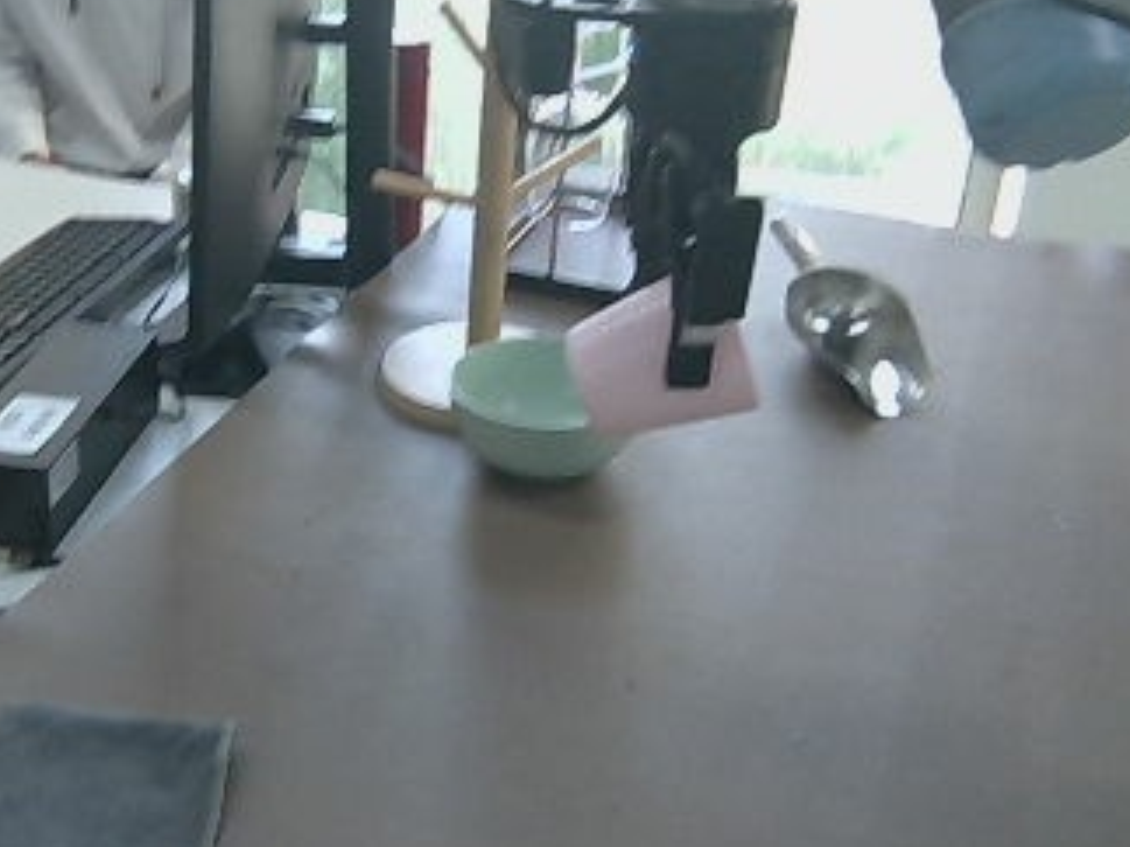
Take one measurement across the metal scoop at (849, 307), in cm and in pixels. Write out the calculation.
True span: about 7.2 cm
Endpoints: (808, 349), (877, 280)
Apparent span = sqrt((877 - 808)^2 + (349 - 280)^2) = 98 px
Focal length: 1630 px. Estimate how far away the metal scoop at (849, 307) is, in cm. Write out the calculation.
Depth = focal length * true span / apparent span = 1630 * 7.2 / 98 = 119.8 cm
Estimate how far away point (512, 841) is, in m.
0.753
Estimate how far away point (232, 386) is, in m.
1.308
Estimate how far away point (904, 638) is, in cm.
91.4
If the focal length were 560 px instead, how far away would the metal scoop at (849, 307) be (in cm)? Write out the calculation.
Depth = focal length * true span / apparent span = 560 * 7.2 / 98 = 41.1 cm
